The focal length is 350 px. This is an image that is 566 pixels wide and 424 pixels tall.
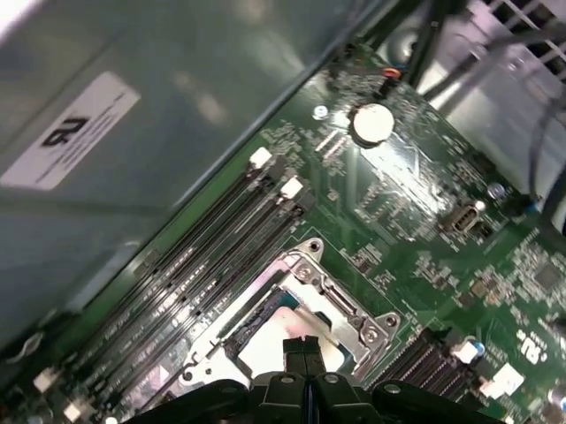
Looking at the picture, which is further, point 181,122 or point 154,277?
point 154,277

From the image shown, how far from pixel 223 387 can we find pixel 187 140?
8.2 cm

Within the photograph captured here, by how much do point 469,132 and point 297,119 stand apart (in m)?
0.10

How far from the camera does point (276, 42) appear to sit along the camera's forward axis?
12.1 cm

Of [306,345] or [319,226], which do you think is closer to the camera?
[306,345]

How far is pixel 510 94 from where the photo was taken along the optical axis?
0.20m

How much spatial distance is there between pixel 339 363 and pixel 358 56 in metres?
0.16

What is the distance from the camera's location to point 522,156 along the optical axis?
19.7 cm

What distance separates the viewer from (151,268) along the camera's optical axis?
0.591 feet

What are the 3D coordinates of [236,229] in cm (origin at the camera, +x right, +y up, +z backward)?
(-2.3, -0.7, -18.0)

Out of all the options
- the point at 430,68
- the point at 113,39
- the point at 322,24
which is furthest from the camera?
the point at 430,68

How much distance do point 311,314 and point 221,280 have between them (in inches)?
1.92

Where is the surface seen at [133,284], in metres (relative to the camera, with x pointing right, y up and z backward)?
(-0.076, -0.036, -0.180)

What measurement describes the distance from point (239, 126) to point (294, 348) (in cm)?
10.1

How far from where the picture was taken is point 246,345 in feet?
0.57

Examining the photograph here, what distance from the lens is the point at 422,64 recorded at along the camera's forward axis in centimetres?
19.3

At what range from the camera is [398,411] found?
0.10m

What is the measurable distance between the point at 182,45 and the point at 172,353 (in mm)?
154

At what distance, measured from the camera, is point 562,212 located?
19.3 centimetres

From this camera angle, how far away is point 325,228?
182 mm

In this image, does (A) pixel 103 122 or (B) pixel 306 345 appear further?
(B) pixel 306 345

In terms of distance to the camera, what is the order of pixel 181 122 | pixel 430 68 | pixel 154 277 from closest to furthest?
pixel 181 122 < pixel 154 277 < pixel 430 68

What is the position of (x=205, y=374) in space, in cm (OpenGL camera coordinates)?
(-3.9, -8.1, -17.8)
